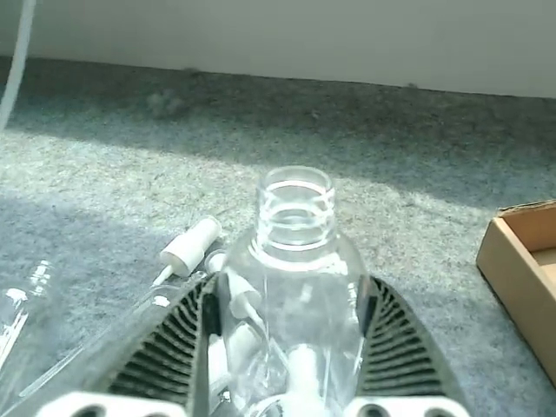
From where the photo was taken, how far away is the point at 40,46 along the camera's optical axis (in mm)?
501

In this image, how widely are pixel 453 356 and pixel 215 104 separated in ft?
1.03

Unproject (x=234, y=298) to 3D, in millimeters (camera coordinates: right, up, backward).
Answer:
(-15, -25, -108)

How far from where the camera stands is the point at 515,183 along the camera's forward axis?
298 mm

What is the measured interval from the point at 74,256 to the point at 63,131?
173mm

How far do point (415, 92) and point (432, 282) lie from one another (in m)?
0.23

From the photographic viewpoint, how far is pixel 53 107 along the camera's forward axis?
419 millimetres

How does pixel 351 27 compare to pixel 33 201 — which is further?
pixel 351 27

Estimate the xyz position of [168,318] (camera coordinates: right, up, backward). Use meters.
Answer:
(-0.030, -0.027, -0.097)

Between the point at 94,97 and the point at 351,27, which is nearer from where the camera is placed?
the point at 351,27

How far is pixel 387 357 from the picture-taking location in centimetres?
8.9

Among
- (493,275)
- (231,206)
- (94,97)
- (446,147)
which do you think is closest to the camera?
(493,275)

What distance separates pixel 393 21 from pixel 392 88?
6.3cm

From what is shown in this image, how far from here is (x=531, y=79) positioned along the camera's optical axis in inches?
14.65

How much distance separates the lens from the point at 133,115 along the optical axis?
0.40 metres

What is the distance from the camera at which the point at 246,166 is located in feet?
1.08

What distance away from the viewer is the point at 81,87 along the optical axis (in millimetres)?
447
